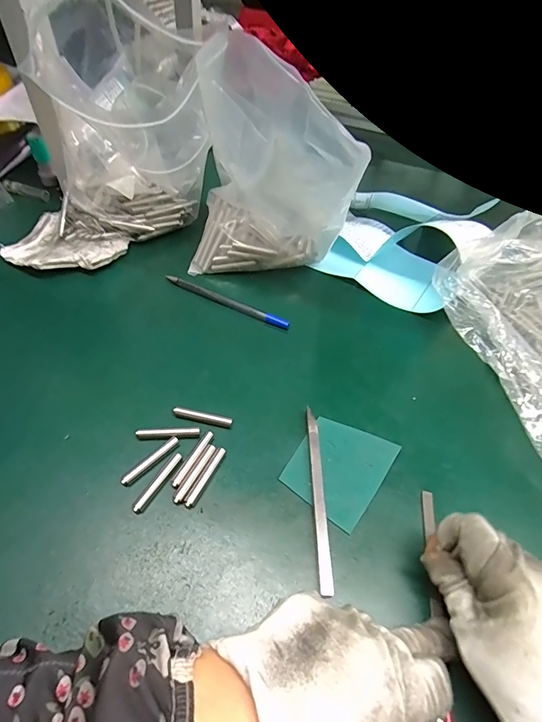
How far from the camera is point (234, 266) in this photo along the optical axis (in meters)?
0.452

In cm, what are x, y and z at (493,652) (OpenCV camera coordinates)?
(11.0, 14.4, 20.3)

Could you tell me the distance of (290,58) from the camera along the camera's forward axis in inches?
32.61

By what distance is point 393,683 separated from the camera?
0.597 feet

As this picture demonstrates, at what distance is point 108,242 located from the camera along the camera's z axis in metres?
0.454

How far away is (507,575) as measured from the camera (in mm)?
212

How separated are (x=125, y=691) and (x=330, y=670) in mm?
86

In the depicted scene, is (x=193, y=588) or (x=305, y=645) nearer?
(x=305, y=645)

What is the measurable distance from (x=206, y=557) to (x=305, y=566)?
0.066 meters

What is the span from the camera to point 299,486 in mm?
305

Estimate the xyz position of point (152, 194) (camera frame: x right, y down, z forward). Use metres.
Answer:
(-0.135, -0.190, 0.470)

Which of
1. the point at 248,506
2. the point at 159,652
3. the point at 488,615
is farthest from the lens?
the point at 248,506

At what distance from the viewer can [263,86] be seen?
351mm

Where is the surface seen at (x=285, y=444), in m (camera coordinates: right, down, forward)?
(0.012, 0.066, 0.327)

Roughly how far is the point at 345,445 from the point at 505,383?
129 millimetres

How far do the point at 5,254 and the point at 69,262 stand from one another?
0.071 meters

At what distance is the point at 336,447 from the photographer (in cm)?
32.2

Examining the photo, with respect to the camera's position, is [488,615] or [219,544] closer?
[488,615]

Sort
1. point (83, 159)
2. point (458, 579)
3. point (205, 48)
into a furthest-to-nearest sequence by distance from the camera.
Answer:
point (83, 159) > point (205, 48) > point (458, 579)

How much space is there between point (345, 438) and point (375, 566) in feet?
0.306

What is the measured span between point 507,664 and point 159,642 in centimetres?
16.6

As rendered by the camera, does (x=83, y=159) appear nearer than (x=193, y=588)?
No

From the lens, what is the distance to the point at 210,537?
0.912 feet
